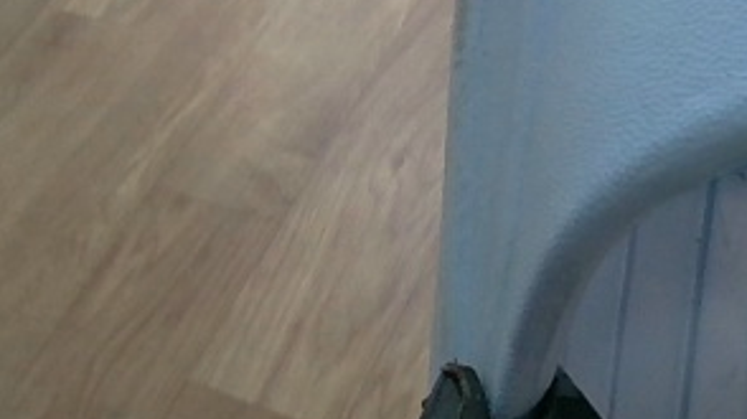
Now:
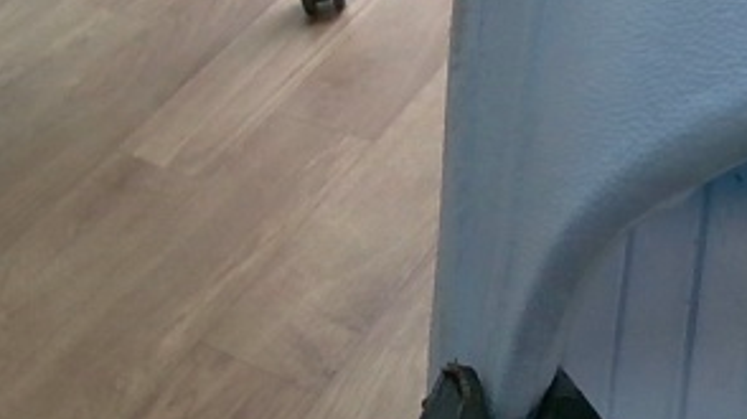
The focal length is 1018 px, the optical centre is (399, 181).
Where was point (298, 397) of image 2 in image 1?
[260, 228]
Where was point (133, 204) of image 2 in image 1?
[70, 59]
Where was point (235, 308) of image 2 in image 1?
[186, 149]
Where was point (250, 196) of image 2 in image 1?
[188, 36]
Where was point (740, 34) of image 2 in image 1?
moved
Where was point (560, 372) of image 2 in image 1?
on the gripper
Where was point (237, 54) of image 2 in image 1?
out of view
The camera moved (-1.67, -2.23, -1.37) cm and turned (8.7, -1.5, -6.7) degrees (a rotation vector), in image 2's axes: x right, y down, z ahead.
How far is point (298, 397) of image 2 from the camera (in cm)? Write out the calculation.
Same point in image 1: (260, 228)
Lens distortion: small
Corrected for the turn = (260, 228) rotated by (-8.7, 1.5, 6.7) degrees = (271, 369)
Disparity in y = 369 - 397 = -28 px
Pixels from centre = 369 - 181 = 188 px
Depth = (focal length * move down - pixels from centre * move ahead) / disparity = (1018 * (-2.23) - 188 * (-1.37)) / (-28) = (-2270.14 - (-257.56)) / (-28) = -2012.58 / (-28) = 71.9 cm
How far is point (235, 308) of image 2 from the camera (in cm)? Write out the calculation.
Same point in image 1: (186, 149)
Lens distortion: small
Corrected for the turn = (186, 149) rotated by (-8.7, 1.5, 6.7) degrees = (209, 280)
Disparity in y = 280 - 308 = -28 px
Pixels from centre = 280 - 181 = 99 px
Depth = (focal length * move down - pixels from centre * move ahead) / disparity = (1018 * (-2.23) - 99 * (-1.37)) / (-28) = (-2270.14 - (-135.63)) / (-28) = -2134.51 / (-28) = 76.2 cm
